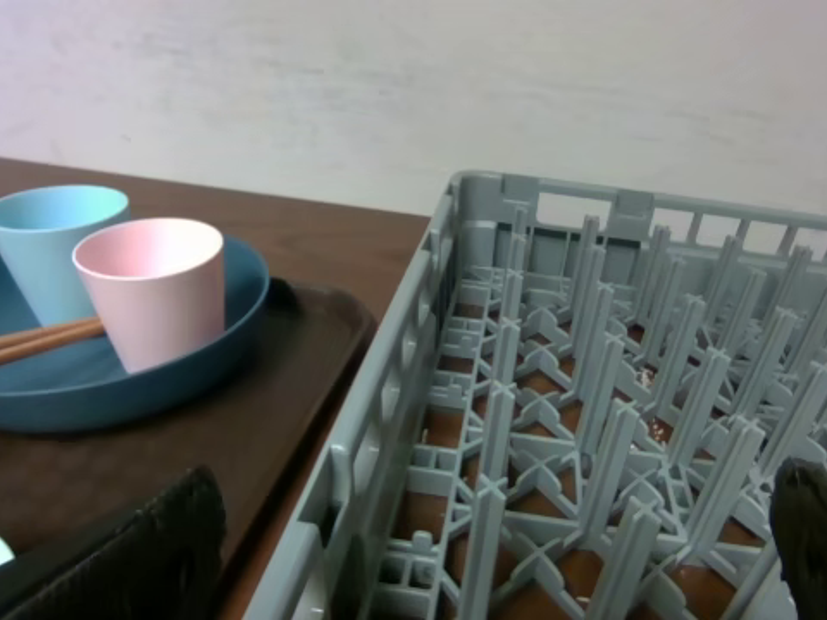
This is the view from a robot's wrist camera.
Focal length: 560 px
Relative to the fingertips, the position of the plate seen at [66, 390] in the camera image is higher.
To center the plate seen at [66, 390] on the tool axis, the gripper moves 202 mm left and 76 mm down.
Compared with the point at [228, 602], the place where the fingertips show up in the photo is higher.
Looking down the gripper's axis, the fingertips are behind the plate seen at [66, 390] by 153 mm.
